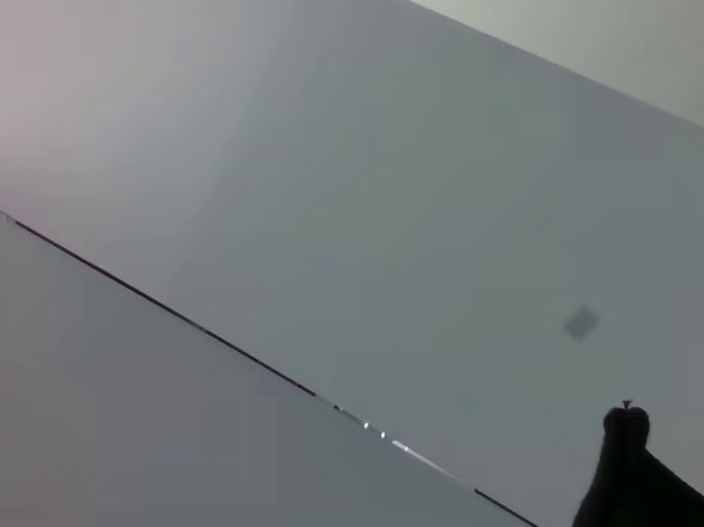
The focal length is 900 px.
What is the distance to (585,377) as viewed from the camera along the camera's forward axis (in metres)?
0.833

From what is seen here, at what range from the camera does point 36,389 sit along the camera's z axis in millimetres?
806

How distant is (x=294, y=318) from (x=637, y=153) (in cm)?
37.4

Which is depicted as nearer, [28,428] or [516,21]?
[28,428]

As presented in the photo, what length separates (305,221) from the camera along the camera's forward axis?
91.1 centimetres

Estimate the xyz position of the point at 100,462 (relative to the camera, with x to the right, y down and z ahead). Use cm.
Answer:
(-20.5, 16.2, 75.2)

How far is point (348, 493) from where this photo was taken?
820 mm

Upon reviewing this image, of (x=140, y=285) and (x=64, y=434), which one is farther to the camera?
(x=140, y=285)

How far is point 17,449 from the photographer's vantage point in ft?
2.409

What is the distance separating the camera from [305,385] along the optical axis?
93.7 cm

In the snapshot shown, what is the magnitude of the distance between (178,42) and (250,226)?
0.203 meters

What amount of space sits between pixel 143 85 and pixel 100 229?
0.168 meters

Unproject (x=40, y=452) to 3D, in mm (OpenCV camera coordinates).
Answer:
(-248, 151, 740)

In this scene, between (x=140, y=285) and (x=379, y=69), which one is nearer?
(x=379, y=69)

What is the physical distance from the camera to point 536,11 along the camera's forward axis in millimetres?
924

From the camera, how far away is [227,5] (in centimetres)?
90.4

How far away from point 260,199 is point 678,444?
460 millimetres
